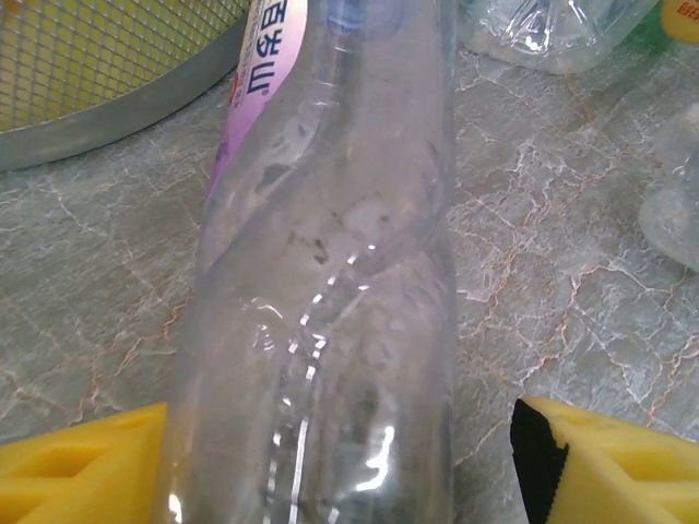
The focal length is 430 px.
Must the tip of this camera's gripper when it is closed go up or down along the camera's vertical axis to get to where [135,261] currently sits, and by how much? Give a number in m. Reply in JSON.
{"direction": "up", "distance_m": 0.035}

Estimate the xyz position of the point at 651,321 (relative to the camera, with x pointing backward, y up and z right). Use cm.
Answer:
(-13.1, -1.8, 9.5)

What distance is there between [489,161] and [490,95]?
27 mm

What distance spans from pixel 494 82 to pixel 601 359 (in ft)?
0.330

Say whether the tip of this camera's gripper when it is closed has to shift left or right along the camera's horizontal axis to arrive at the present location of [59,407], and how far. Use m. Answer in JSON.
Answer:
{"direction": "left", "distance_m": 0.071}

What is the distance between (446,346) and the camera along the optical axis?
0.120 meters

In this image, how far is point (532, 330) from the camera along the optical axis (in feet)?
0.413

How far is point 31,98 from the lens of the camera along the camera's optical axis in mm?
103

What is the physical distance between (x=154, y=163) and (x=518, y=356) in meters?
0.121

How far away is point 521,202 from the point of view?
0.139 metres

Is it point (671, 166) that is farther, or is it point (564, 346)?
point (671, 166)

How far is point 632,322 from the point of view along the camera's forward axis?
130 mm

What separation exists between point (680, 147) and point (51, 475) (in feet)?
0.645

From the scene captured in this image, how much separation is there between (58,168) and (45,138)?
0.011 meters

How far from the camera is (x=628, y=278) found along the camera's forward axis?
13.5 cm

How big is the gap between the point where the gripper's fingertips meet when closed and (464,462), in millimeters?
40

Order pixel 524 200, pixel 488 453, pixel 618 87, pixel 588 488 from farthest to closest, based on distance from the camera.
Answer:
pixel 618 87 > pixel 524 200 > pixel 488 453 > pixel 588 488

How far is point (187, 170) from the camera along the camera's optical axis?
129 millimetres

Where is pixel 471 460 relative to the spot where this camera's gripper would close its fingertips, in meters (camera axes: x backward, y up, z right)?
(-0.019, -0.017, 0.032)

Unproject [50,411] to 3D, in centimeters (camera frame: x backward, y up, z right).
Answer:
(-10.4, -3.6, -7.2)

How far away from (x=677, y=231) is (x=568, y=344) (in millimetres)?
58

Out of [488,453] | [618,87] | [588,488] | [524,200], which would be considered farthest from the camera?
[618,87]

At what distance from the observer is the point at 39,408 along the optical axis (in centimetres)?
10.4

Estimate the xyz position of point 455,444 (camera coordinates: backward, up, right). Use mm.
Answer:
(-113, -48, 29)

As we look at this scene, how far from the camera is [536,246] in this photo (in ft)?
0.443

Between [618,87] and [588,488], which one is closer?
[588,488]

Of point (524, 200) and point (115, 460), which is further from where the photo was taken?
point (524, 200)
